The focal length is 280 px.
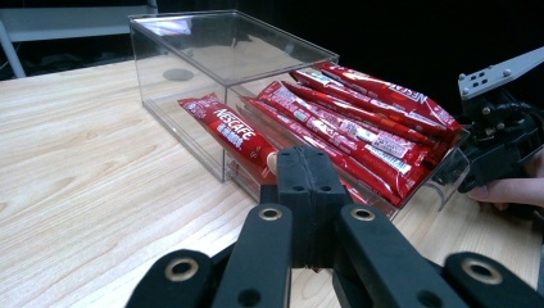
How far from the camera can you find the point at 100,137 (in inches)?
12.23

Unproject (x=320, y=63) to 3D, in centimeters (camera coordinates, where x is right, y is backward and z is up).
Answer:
(5.0, -28.9, 9.4)

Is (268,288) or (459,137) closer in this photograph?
(268,288)

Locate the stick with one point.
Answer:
(231, 131)

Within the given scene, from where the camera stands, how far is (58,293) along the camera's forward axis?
186 mm

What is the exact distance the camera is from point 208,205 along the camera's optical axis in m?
0.26

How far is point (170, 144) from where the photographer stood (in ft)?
1.05

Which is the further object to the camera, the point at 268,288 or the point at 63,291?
the point at 63,291

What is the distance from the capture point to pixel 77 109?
1.133ft

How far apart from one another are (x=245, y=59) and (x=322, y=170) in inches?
13.91

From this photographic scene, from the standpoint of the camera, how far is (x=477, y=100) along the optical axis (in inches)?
10.26

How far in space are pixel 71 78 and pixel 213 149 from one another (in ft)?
0.93

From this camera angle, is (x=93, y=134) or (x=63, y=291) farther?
(x=93, y=134)

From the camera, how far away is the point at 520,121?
0.25 m

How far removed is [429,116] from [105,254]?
0.28 metres

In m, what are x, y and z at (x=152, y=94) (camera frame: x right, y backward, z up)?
(-0.145, -0.334, 0.072)

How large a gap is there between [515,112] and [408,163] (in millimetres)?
136

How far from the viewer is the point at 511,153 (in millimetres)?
255
